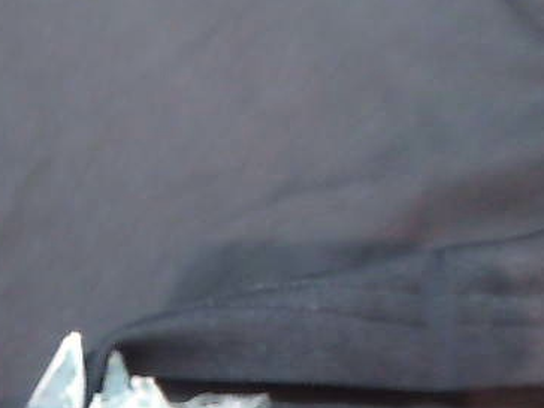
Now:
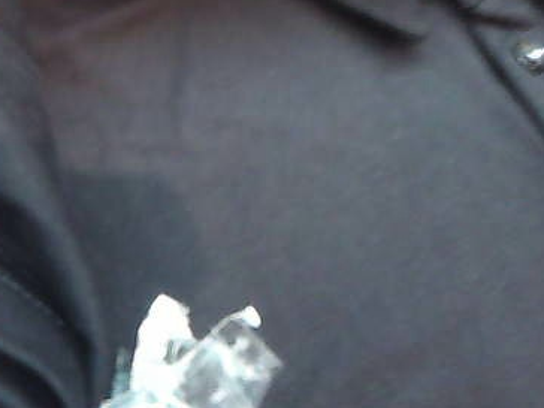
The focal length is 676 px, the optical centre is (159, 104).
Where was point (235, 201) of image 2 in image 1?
out of view
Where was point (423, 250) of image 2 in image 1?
out of view
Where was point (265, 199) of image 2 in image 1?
out of view
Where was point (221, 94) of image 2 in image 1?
out of view
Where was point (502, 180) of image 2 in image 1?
out of view
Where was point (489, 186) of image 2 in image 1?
out of view
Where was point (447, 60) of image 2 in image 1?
out of view
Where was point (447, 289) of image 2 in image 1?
out of view
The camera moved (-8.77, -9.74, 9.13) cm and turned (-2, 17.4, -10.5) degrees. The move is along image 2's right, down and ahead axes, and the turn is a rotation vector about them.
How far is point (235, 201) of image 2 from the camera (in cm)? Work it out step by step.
Same point in image 1: out of view, so can't triangulate
Depth ≈ 16.6 cm
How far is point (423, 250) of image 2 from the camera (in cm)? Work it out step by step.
Same point in image 1: out of view, so can't triangulate
Depth ≈ 17.3 cm
